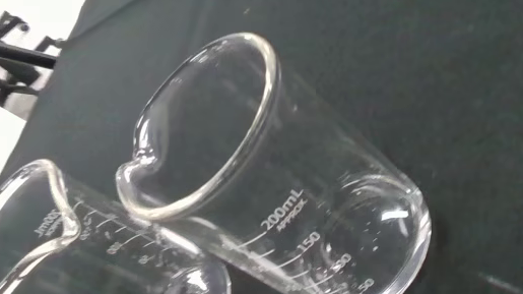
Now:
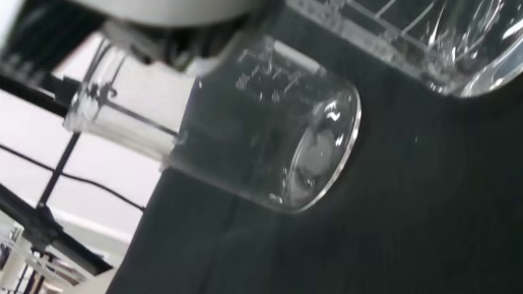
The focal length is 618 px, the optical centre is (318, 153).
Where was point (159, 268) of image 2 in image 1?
out of view
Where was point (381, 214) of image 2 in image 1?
out of view
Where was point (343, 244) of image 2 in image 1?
out of view
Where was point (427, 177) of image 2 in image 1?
out of view
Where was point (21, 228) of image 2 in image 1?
out of view
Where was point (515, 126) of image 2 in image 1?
out of view
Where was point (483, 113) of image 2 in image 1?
out of view
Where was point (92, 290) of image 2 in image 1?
out of view
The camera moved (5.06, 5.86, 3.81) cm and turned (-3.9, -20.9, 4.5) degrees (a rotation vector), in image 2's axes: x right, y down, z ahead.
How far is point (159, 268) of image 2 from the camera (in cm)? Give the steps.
In image 1: out of view, so can't triangulate
Estimated depth ≈ 41.1 cm
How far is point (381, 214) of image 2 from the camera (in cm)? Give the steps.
In image 1: out of view, so can't triangulate
Estimated depth ≈ 20.0 cm
